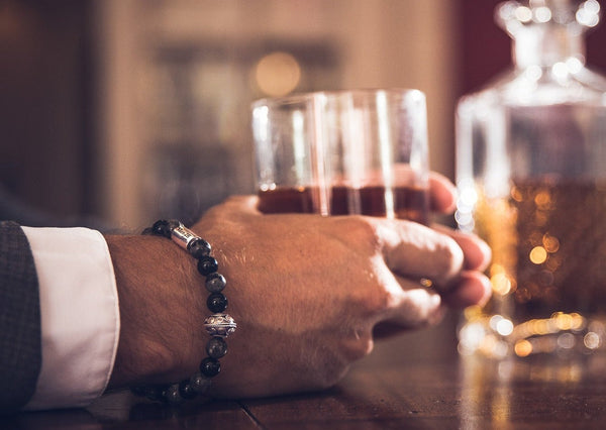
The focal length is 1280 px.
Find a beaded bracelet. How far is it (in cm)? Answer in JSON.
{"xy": [210, 323], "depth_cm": 53.4}
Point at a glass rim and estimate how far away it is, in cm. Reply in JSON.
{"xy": [337, 95], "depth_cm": 60.3}
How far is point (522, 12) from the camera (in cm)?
75.6
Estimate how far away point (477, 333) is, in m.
0.756
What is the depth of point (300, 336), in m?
0.553
